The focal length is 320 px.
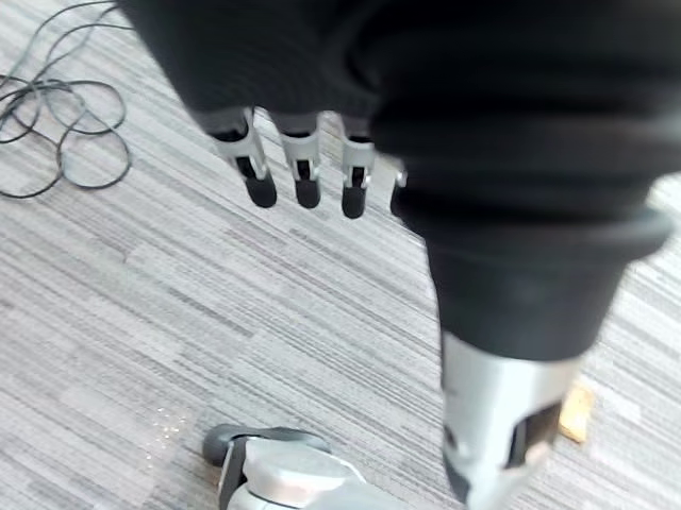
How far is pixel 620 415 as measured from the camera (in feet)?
2.049

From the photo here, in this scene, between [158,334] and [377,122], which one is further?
[158,334]

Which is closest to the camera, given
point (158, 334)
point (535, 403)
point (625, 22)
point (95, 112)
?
point (625, 22)

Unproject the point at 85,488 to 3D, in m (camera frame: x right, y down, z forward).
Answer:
(-0.358, 0.305, 0.434)

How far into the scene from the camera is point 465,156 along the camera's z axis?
51 millimetres

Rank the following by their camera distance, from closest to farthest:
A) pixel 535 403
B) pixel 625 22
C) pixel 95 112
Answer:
pixel 625 22 < pixel 535 403 < pixel 95 112

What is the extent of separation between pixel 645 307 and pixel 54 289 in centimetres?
113.6

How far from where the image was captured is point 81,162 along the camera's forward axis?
56.5 centimetres

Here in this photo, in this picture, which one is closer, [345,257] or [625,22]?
[625,22]

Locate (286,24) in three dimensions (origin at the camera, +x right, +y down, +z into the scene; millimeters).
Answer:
(-13, -49, 66)

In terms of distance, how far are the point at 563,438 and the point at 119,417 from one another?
0.741 meters

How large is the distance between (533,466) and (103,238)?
25.31 inches

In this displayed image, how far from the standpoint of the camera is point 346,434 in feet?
1.700

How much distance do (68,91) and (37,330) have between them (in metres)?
0.442

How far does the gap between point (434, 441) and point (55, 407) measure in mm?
574

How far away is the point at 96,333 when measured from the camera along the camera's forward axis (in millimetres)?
491

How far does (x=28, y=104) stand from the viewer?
57.2 centimetres

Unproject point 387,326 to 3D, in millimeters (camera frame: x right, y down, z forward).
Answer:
(72, 113, 585)

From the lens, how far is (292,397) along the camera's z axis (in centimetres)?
51.8

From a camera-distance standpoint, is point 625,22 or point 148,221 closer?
point 625,22

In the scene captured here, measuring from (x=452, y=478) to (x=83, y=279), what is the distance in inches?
23.77

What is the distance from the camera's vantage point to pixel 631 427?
62.2 cm

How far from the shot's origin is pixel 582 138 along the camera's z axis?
44 millimetres
